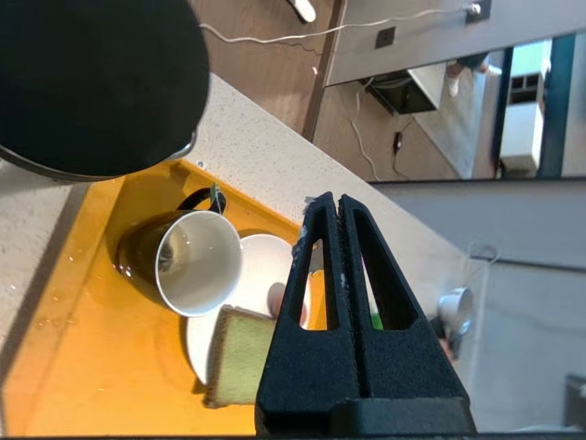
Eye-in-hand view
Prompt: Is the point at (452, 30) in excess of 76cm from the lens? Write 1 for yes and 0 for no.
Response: 1

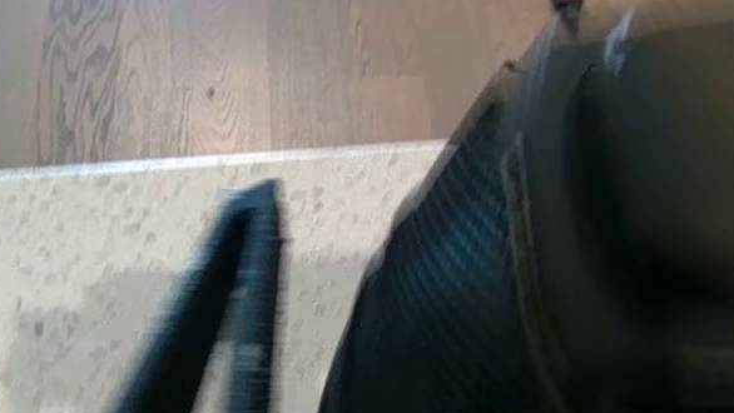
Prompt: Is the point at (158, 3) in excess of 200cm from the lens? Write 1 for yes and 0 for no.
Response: 0

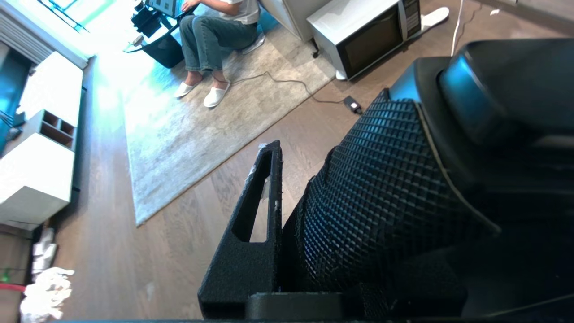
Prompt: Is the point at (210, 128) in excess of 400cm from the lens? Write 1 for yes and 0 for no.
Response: 0

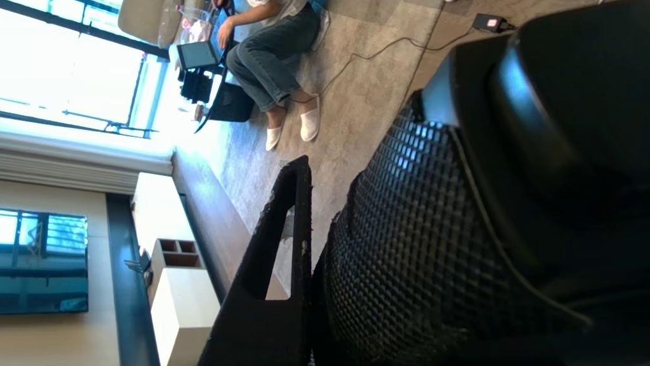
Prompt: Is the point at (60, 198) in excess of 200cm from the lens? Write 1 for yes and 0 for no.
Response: 1

